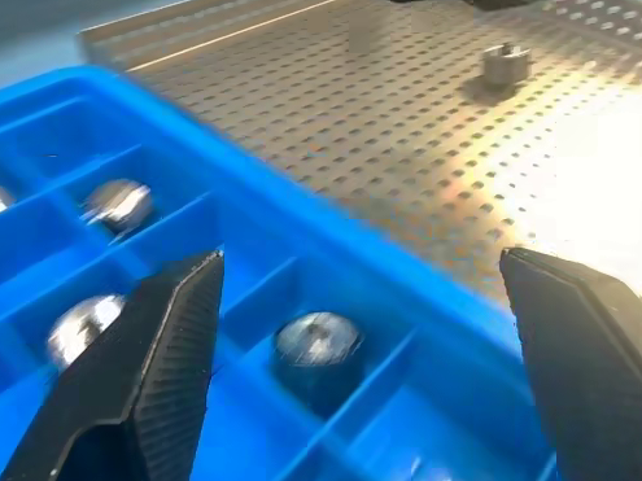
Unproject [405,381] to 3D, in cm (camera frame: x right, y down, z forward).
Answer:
(3.2, 5.5, 19.8)

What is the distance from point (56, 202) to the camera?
0.229 m

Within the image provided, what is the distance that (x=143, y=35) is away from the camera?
15.42 inches

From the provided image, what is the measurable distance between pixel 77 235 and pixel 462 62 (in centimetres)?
33.8

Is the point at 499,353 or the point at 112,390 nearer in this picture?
the point at 112,390

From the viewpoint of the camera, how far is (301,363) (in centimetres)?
18.2

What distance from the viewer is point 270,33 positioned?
0.452 m

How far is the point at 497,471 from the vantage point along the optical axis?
0.594ft

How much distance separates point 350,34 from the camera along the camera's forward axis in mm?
455

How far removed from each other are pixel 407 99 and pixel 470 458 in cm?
26.8

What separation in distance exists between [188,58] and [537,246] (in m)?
0.310

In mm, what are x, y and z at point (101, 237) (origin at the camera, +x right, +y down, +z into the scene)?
(-95, -1, 216)

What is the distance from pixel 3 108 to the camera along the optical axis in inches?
9.78

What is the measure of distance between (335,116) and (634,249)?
202 millimetres

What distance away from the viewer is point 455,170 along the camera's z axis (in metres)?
0.318

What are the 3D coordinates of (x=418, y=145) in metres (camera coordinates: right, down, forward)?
(0.064, -0.063, 0.335)

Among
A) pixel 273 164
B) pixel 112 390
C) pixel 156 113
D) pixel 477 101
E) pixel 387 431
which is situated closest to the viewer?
pixel 112 390

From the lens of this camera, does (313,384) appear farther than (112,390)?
Yes

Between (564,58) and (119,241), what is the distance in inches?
15.85

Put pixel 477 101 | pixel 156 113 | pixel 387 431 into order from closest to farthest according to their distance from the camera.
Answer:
1. pixel 387 431
2. pixel 156 113
3. pixel 477 101

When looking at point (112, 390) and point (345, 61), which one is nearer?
point (112, 390)

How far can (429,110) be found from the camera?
367 mm

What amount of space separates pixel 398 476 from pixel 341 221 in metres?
0.094
